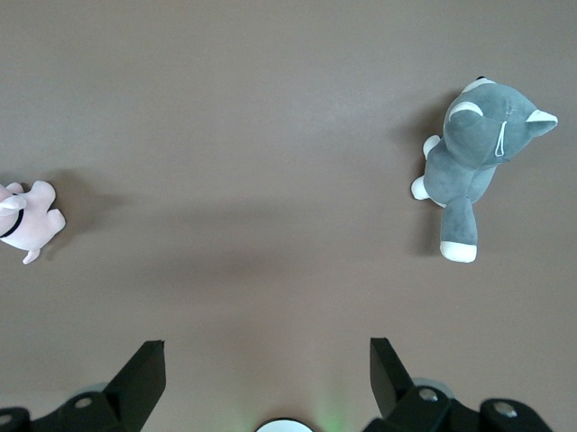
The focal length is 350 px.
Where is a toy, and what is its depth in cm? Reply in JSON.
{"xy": [29, 225], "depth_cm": 57.2}
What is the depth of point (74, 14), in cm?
57.4
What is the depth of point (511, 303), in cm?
65.5
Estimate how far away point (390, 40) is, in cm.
57.1
